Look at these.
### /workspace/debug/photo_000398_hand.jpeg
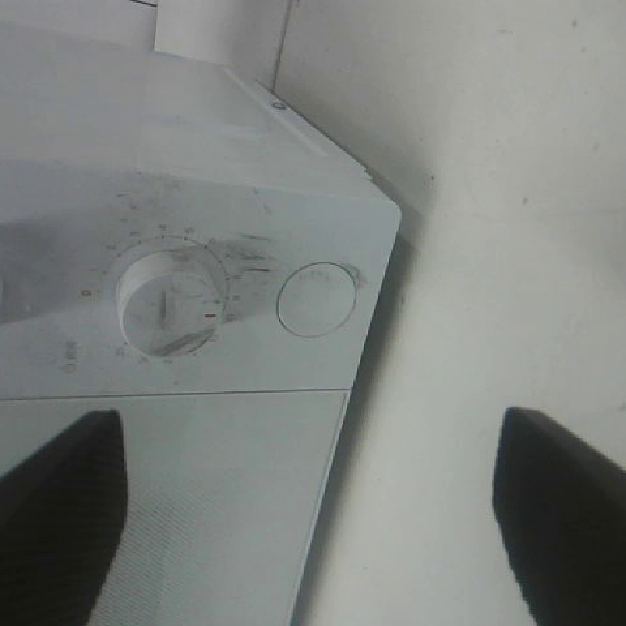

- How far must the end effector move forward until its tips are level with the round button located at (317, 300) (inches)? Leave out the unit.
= 5.9
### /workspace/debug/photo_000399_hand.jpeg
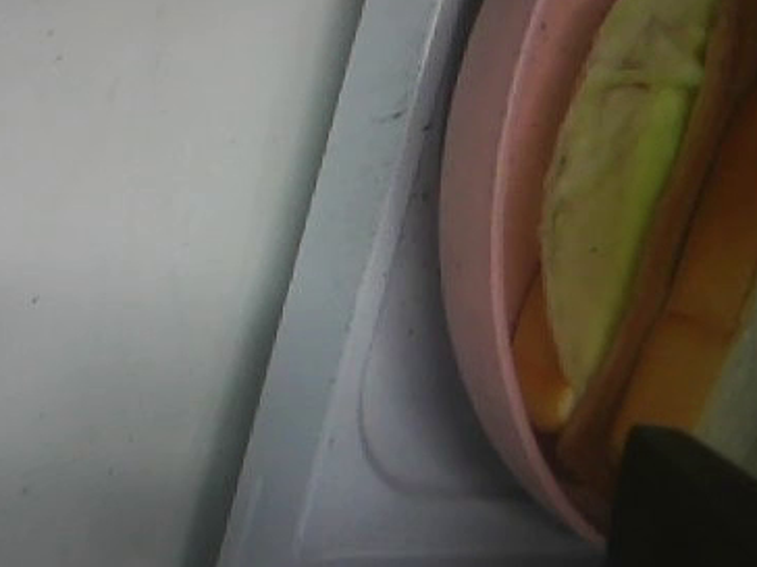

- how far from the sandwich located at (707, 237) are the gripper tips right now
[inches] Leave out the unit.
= 6.8
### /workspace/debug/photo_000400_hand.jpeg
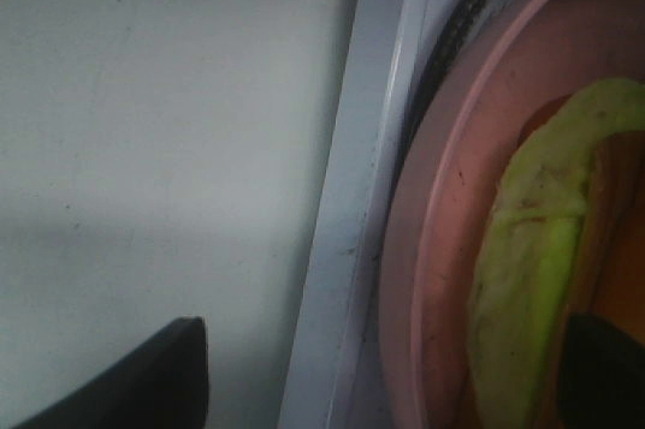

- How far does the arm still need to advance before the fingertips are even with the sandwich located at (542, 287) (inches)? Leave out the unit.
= 2.6
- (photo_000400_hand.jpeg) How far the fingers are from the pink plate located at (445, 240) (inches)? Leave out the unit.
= 2.7
